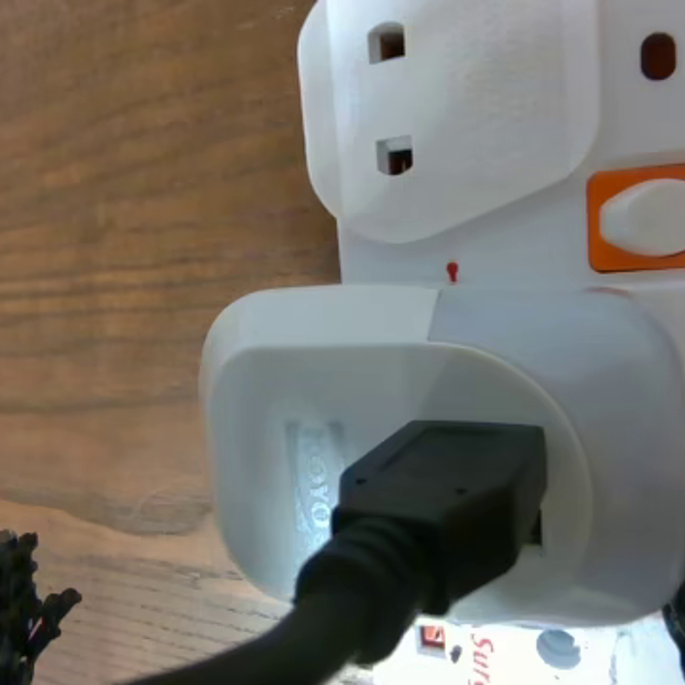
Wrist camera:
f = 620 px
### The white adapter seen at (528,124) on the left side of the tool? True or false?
False

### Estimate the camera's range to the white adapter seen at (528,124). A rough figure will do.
Around 4 inches

